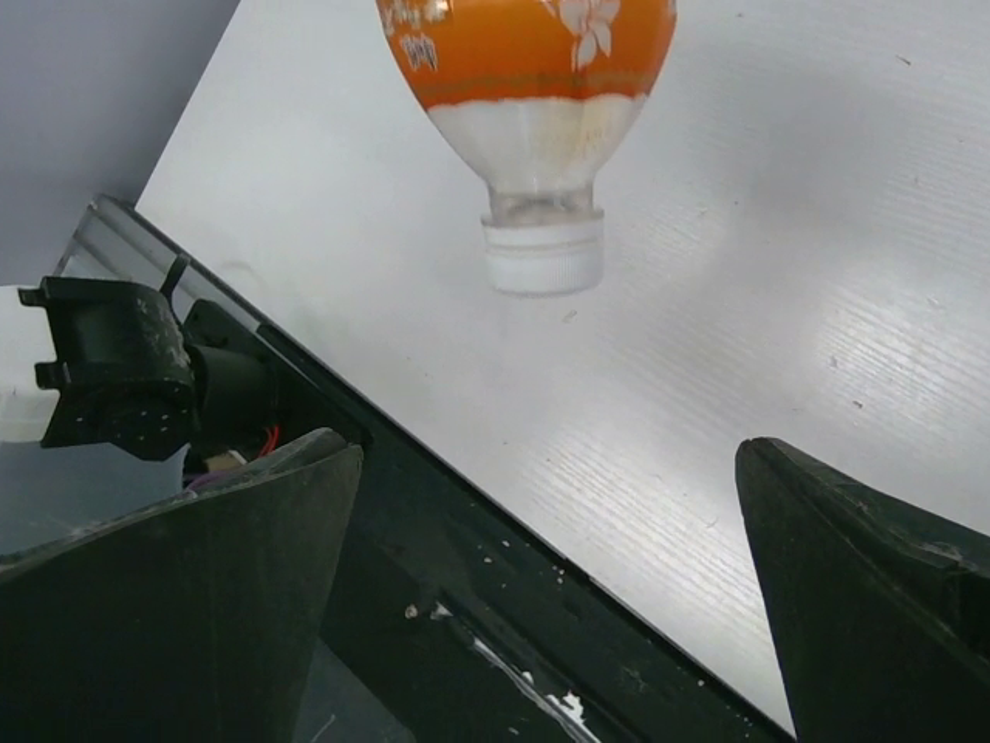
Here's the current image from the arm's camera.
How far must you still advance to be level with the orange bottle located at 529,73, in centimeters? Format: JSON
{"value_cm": 4.7}
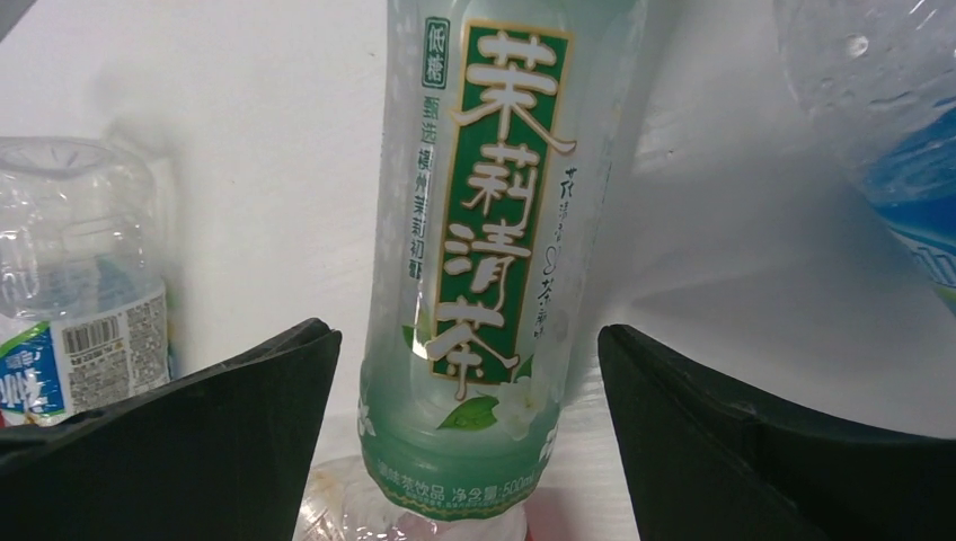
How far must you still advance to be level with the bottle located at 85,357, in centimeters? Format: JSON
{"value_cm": 2.9}
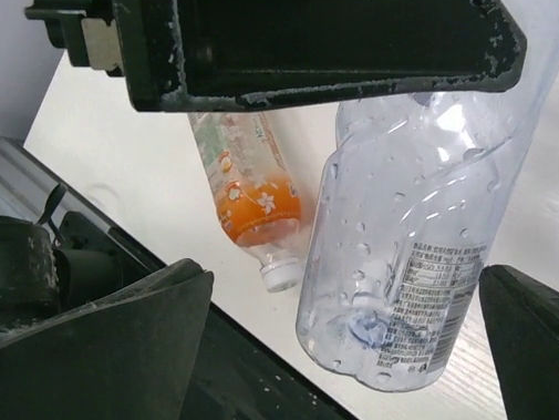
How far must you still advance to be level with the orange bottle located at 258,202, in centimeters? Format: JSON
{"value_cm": 14.8}
